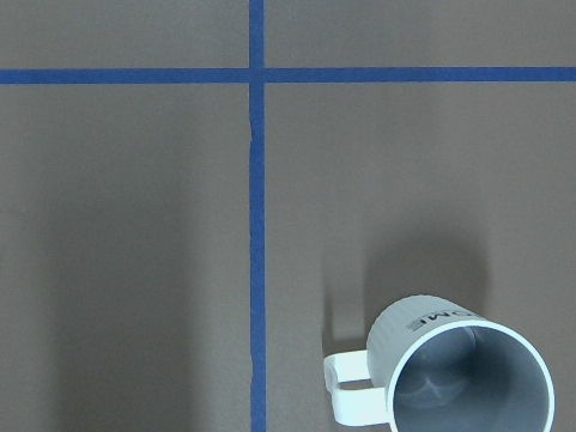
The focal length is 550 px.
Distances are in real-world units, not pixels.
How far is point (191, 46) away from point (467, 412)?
295 millimetres

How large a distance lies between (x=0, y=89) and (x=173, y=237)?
0.493ft

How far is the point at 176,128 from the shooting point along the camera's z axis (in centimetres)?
36.6

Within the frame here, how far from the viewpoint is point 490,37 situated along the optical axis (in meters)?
0.367

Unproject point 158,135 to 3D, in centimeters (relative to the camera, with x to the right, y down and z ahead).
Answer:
(-8.6, -5.3, 36.7)

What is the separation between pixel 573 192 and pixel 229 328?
248 millimetres

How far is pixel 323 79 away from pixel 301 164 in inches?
2.33

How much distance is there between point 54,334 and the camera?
0.369 m

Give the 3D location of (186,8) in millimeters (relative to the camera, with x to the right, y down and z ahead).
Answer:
(-68, -138, 365)

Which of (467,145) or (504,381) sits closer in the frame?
(504,381)

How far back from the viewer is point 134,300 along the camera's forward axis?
0.369 m

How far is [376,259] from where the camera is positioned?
37.0 cm

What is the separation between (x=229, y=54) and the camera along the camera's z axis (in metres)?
0.366

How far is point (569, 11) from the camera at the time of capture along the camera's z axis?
0.367 m

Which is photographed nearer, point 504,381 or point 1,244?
point 504,381

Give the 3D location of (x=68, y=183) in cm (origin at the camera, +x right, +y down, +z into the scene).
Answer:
(-14.4, -2.1, 36.7)

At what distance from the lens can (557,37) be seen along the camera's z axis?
0.367 m

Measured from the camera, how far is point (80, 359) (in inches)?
14.55

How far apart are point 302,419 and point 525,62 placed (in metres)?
0.282

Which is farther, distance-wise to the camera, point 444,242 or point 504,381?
point 444,242

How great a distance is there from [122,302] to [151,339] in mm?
31
